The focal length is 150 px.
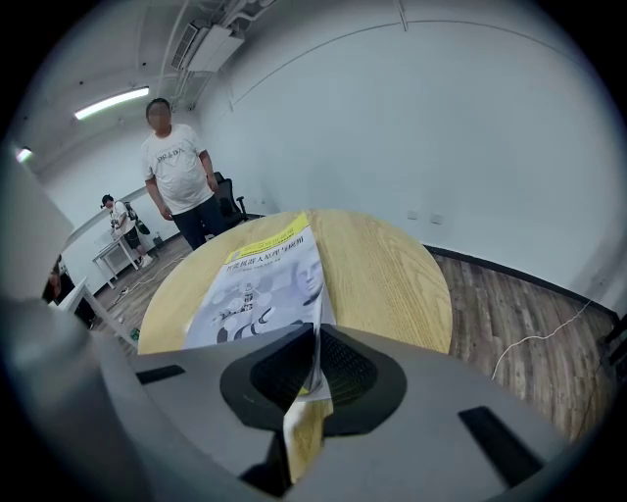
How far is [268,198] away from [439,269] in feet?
8.305

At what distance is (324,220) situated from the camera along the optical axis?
413 millimetres

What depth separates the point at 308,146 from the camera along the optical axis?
1.476 m

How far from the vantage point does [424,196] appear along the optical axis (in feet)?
3.588

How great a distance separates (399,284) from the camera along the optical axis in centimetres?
18.8

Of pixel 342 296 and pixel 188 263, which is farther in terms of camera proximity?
pixel 188 263

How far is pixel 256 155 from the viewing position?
1.983 metres

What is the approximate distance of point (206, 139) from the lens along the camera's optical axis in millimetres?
2539

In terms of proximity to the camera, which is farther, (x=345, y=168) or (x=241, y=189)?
(x=241, y=189)

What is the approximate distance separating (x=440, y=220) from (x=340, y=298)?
1.473m

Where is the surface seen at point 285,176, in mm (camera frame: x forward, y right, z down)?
(1900, -424, -1049)

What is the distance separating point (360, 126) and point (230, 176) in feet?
9.038

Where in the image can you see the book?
[264,278]

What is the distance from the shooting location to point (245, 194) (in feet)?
8.797

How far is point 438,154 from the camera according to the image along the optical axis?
84.8 centimetres

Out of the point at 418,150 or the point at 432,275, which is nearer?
the point at 432,275

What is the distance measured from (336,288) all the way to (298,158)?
1.888 meters

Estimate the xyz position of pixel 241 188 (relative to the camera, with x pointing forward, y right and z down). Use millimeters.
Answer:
(2661, -1502, -1285)
